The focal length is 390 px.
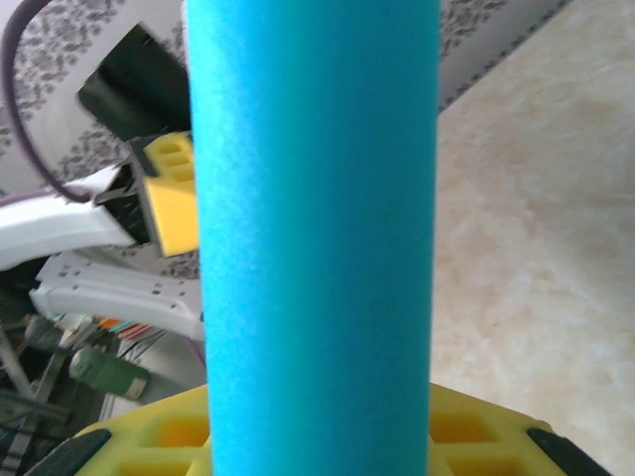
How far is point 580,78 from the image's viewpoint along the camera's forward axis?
494 mm

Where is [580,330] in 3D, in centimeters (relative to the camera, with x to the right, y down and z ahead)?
(22.7, 7.6, 33.3)

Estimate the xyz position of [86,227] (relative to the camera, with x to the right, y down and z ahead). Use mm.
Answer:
(-205, -13, 343)

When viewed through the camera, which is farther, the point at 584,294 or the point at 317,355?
the point at 584,294

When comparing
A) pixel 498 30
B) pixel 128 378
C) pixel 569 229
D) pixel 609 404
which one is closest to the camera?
pixel 609 404

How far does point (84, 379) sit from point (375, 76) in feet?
2.783

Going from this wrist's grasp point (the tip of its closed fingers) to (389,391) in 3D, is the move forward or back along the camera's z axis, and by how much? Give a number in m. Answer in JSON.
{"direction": "back", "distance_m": 0.043}

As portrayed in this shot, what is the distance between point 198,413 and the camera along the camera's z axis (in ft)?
0.232

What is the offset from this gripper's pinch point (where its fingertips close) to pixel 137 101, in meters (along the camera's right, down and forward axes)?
(-0.116, -0.126, 0.156)

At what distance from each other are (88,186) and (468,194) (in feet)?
1.423

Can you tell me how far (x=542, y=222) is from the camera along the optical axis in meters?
0.416

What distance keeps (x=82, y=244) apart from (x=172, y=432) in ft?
1.144

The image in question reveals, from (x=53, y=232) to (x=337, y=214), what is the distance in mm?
395

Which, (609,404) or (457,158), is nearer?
(609,404)

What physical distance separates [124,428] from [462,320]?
0.399 meters

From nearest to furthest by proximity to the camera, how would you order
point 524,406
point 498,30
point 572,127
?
point 524,406
point 572,127
point 498,30

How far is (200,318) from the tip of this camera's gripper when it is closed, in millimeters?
384

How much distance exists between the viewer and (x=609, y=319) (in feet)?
1.061

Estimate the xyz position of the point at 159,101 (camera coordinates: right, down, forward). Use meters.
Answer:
(-0.104, -0.092, 0.253)

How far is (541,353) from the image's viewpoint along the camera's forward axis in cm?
34.4

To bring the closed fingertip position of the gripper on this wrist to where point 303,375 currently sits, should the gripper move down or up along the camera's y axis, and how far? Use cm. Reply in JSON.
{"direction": "up", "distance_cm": 1.9}

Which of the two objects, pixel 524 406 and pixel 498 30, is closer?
pixel 524 406

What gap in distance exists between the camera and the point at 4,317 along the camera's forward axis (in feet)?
1.402

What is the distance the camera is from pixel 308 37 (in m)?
0.042

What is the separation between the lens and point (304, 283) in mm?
46

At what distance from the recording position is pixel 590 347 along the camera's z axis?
12.64 inches

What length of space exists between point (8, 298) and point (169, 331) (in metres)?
0.493
